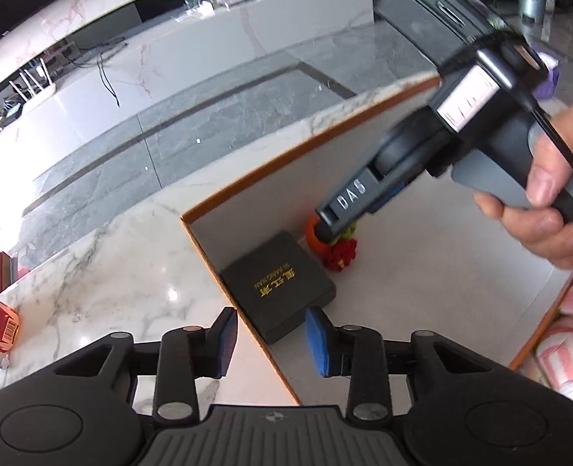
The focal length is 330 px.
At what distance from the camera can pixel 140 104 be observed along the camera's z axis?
4.015 feet

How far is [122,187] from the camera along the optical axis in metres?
1.001

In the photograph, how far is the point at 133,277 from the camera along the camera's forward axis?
31.4 centimetres

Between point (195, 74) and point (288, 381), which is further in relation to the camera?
point (195, 74)

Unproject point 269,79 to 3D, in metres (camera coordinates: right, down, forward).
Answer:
(-0.062, -0.611, 1.224)

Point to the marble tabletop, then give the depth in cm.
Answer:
[130,259], 32.9 cm

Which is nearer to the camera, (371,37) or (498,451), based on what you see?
(498,451)

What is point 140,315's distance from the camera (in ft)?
0.942

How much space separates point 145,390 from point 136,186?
2.878 feet

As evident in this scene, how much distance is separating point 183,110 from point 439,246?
117.2 cm

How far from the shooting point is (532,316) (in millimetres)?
225

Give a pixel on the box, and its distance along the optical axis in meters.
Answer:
(368, 114), 0.244 meters

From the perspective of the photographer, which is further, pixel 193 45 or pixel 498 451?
pixel 193 45

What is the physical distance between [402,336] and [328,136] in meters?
0.163

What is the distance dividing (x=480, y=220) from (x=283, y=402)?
248 millimetres

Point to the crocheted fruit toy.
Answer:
(337, 249)

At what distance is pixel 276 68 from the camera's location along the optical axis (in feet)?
4.169

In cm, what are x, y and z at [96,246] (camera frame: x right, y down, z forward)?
(-22.7, 1.6, 34.9)

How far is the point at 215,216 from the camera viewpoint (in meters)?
0.218

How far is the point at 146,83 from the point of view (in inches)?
46.32
